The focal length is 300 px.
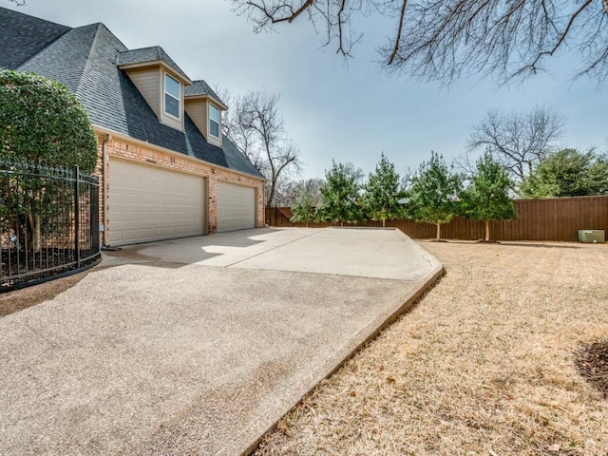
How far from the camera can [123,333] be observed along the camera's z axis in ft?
8.71

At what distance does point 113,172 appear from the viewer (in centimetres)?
753

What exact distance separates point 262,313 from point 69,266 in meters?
3.70

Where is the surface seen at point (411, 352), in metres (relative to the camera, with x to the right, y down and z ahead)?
(0.89, 1.03, 2.51)

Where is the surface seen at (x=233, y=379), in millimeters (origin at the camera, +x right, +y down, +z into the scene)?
(-470, 1006, 2023)

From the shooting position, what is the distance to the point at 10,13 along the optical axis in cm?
951

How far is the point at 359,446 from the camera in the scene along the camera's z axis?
1.52 metres

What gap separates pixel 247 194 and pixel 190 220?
4665 millimetres

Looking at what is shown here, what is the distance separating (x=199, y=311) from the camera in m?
3.24

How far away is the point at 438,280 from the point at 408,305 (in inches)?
67.8

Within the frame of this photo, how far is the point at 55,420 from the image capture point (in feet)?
5.27

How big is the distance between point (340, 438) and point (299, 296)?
2.22 m

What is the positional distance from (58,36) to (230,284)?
35.8 ft

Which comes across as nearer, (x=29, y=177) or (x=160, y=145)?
(x=29, y=177)

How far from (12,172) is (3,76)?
5.55ft

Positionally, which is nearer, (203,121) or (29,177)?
(29,177)

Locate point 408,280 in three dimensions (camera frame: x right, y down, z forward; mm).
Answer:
(1513, 767, 4430)

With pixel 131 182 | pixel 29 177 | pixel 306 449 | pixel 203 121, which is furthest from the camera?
pixel 203 121

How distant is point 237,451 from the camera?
143 centimetres

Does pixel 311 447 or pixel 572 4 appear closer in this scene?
pixel 311 447

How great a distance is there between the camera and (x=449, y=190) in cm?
1452

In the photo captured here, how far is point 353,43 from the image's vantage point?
3748 millimetres

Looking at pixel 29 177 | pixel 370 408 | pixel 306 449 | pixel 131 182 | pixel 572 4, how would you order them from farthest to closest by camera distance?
pixel 131 182
pixel 29 177
pixel 572 4
pixel 370 408
pixel 306 449
